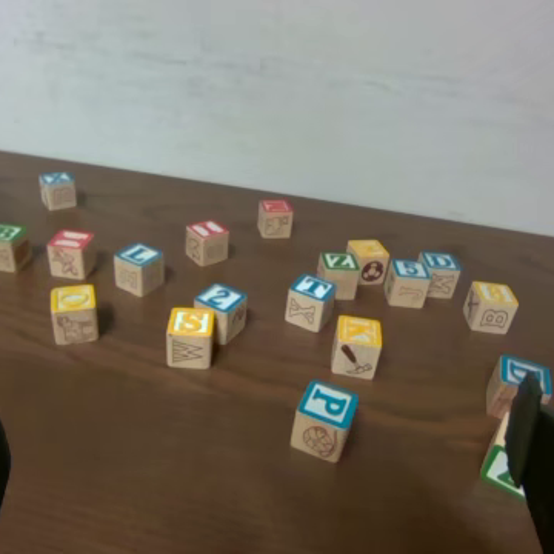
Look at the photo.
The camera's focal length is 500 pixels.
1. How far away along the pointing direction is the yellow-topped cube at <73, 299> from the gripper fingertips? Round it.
24 cm.
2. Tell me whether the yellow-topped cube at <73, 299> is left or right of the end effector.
Left.
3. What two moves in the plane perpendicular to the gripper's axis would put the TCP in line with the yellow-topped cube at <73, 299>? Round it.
13 cm left, 9 cm down.
